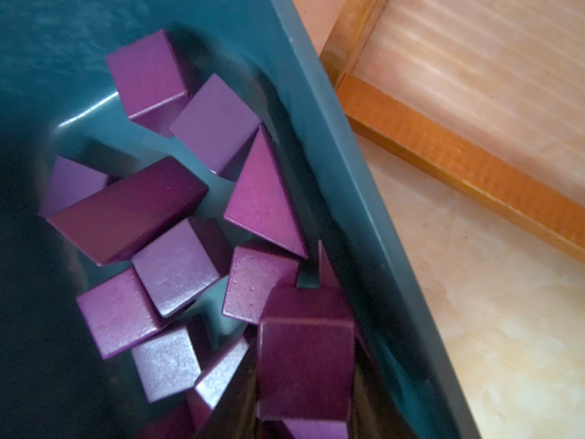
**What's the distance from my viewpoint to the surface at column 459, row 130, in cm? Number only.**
12.9

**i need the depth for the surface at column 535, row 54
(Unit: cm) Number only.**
12.6

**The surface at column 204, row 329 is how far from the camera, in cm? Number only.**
13.8

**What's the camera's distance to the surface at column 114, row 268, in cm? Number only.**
14.2

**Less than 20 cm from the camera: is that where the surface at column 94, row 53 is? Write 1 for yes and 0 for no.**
1

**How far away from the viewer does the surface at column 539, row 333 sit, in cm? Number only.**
13.0

